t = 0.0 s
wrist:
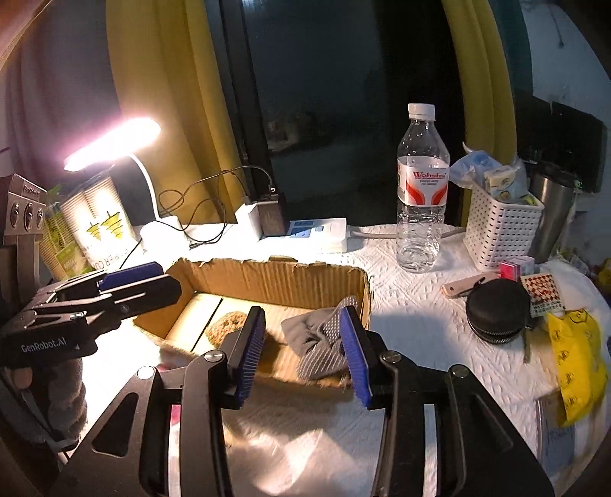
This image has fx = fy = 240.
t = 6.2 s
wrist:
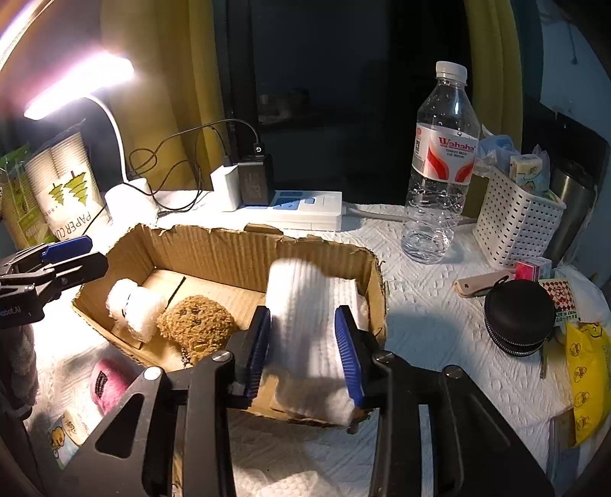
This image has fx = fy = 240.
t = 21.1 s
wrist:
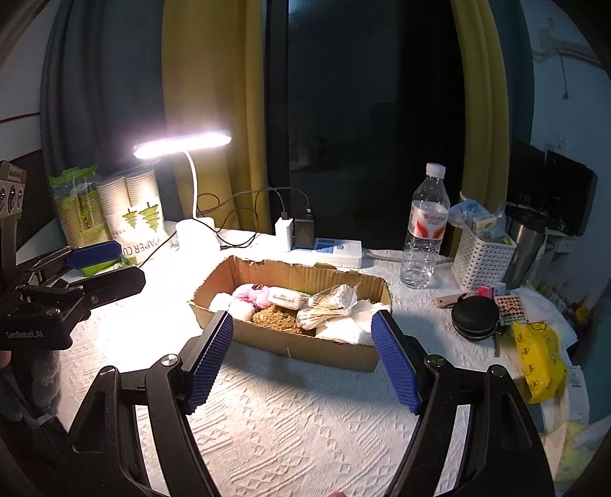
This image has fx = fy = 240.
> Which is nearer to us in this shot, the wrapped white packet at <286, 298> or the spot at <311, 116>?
the wrapped white packet at <286, 298>
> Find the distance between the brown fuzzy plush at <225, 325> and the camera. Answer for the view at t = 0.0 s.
24.5 cm
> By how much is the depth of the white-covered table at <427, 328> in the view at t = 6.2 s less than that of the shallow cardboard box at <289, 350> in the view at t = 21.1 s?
8.6 cm
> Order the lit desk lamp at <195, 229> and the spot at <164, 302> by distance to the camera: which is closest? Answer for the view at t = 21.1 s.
the spot at <164, 302>
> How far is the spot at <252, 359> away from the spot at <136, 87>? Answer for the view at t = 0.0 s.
62.4 cm
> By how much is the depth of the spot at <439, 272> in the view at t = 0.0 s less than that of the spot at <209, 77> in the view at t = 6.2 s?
7.3 cm
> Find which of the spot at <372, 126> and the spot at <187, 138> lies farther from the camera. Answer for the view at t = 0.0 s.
the spot at <372, 126>
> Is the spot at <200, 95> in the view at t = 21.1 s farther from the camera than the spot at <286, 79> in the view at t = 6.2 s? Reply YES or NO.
NO
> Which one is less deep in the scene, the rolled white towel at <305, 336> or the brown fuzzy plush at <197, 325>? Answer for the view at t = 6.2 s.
the rolled white towel
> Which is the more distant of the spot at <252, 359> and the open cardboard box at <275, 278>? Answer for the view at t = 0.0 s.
the open cardboard box at <275, 278>
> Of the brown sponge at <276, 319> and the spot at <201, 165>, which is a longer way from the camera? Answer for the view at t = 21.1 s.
the spot at <201, 165>
